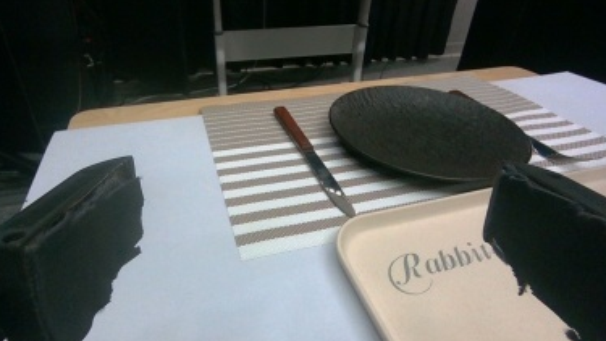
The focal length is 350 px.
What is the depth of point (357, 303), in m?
0.226
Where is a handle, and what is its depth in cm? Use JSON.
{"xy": [285, 120], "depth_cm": 41.4}
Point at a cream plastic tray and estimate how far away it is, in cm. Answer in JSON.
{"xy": [435, 283], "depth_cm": 23.6}
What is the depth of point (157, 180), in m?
0.328
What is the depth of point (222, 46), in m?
1.695
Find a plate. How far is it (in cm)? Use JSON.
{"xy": [424, 131], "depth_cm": 40.0}
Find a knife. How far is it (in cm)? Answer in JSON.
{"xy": [328, 183], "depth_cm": 32.5}
